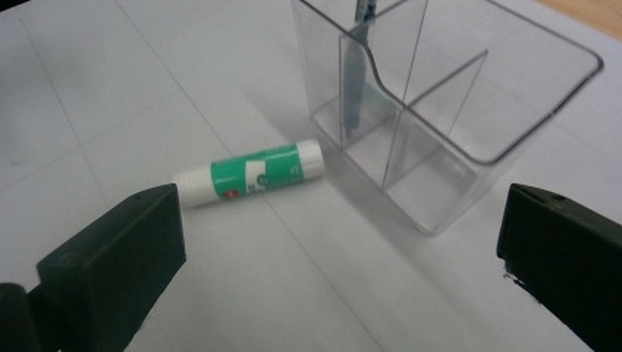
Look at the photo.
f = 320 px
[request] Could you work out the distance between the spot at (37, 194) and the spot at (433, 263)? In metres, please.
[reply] 0.282
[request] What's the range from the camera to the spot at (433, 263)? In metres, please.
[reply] 0.186
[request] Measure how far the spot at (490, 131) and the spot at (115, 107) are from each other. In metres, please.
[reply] 0.289
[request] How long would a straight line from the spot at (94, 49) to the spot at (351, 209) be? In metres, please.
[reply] 0.299
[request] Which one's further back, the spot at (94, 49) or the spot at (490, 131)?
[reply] spot at (94, 49)
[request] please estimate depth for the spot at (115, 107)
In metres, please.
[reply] 0.271
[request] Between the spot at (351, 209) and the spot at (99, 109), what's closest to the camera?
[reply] spot at (351, 209)
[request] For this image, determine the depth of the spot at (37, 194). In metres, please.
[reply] 0.235
